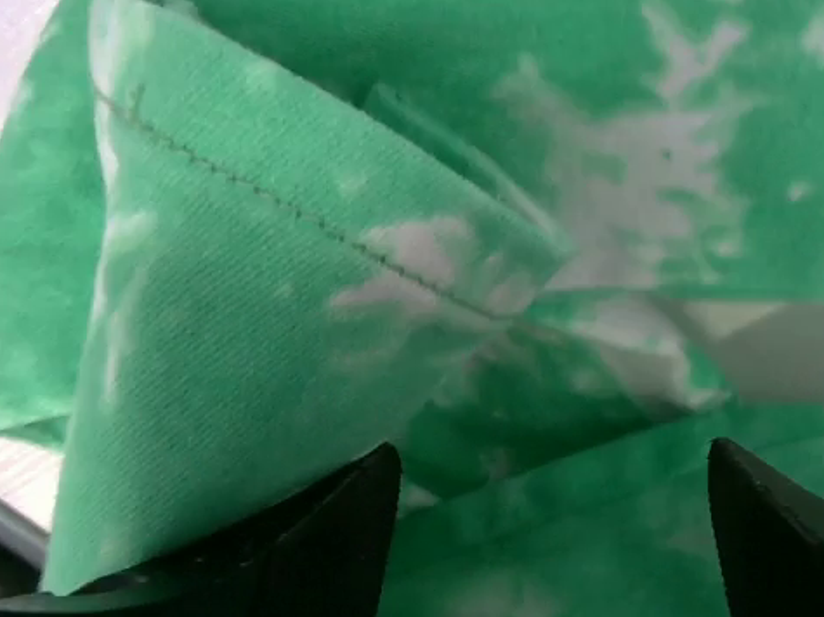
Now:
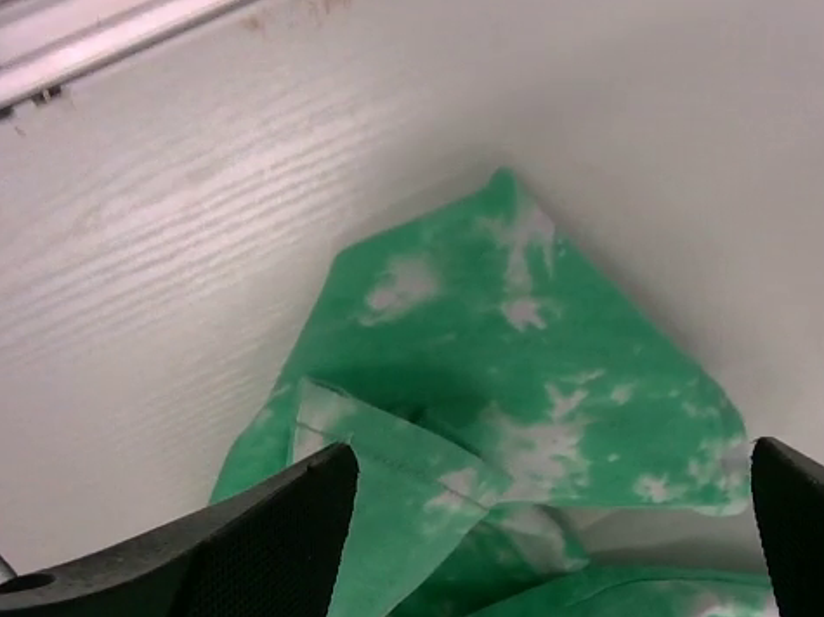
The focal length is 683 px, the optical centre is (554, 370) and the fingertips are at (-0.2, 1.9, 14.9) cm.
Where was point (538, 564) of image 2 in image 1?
[643, 396]
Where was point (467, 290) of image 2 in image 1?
out of view
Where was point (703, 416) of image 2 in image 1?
out of view
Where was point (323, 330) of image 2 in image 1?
out of view
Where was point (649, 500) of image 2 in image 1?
out of view
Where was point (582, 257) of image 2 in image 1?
out of view
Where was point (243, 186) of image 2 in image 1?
out of view
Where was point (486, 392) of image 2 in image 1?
[506, 34]
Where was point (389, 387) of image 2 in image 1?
[280, 14]
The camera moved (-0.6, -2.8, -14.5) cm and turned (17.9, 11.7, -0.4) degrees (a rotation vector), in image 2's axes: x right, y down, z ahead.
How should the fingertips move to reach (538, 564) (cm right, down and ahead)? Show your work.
In image 1: (643, 396)
Lens distortion: small
Without the rotation = (643, 396) rotated by (-17.9, -11.7, 0.4) degrees = (502, 620)
Shift in y = 620 - 564 = 56 px
Pixels from centre = 620 - 370 = 250 px
Depth = (focal length × move down - pixels from centre × move ahead) / shift = (683 × (-2.8) - 250 × (-14.5)) / 56 = (-1912.4 - (-3625)) / 56 = 1712.6 / 56 = 30.6 cm
Right of the camera = (x - centre x) × depth / focal length = (538 - 554) × 30.6 / 683 = -0.7 cm
Down from the camera = (y - centre y) × depth / focal length = (564 - 370) × 30.6 / 683 = 8.7 cm
From the fingertips = (right, down, depth) - fingertips = (-0.7, 8.7, 30.6) - (-0.2, 1.9, 14.9) = (-0.5, 6.8, 15.7) cm
Between the fingers? no
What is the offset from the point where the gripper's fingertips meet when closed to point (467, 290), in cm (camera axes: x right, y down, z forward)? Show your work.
In image 1: out of view, so can't triangulate
Depth ≈ 27.3 cm
Right of the camera = (x - centre x) × depth / focal length = (467 - 554) × 27.3 / 683 = -3.5 cm
Down from the camera = (y - centre y) × depth / focal length = (290 - 370) × 27.3 / 683 = -3.2 cm
From the fingertips = (right, down, depth) - fingertips = (-3.5, -3.2, 27.3) - (-0.2, 1.9, 14.9) = (-3.3, -5.1, 12.4) cm
Between the fingers? no
